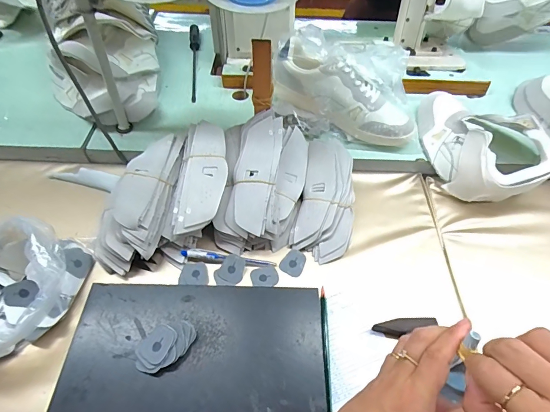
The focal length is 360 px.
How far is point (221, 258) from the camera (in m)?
0.51
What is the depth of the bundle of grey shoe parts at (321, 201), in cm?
57.3
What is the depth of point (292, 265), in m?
0.52
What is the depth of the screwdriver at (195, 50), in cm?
79.2
